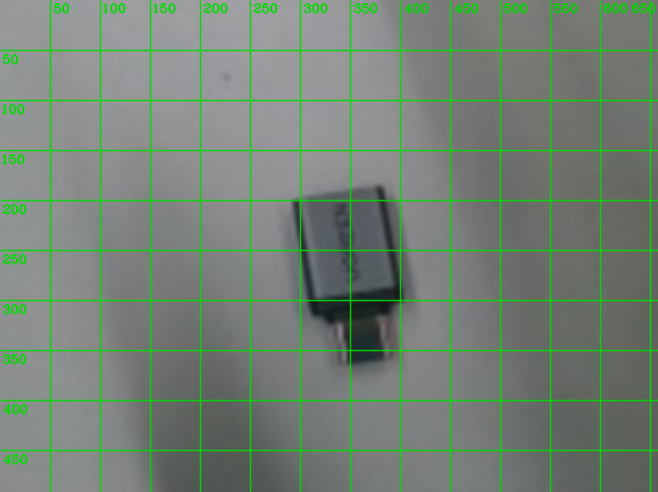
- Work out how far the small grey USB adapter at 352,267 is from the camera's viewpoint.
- approx. 130 mm
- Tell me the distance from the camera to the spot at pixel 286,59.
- approx. 141 mm
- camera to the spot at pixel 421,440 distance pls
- approx. 133 mm
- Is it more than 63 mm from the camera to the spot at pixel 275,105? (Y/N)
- Y
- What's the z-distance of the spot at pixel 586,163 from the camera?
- approx. 139 mm
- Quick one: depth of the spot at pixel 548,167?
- approx. 139 mm
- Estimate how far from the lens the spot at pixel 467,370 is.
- approx. 134 mm
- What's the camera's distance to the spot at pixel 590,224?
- approx. 137 mm
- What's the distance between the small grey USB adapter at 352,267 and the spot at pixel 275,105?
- approx. 31 mm
